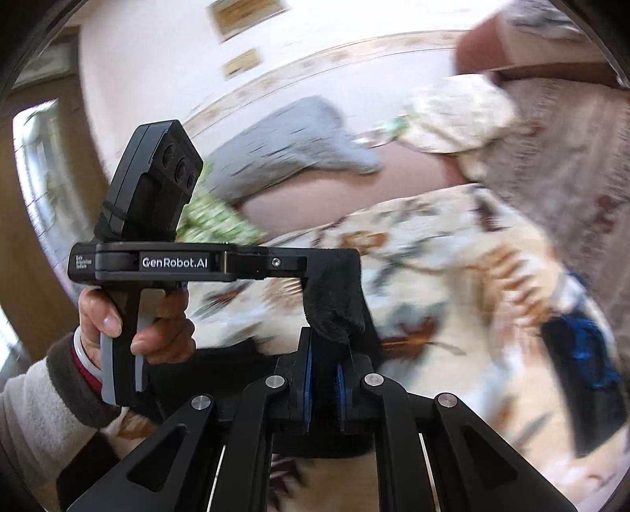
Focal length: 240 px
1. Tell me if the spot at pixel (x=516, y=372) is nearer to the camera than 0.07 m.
nope
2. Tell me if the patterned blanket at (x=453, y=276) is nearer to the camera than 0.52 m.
yep
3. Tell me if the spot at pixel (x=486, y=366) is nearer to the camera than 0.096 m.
nope
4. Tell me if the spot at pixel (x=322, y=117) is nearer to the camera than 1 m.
yep
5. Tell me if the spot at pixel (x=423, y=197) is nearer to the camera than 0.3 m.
nope
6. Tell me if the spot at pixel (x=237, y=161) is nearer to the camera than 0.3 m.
nope
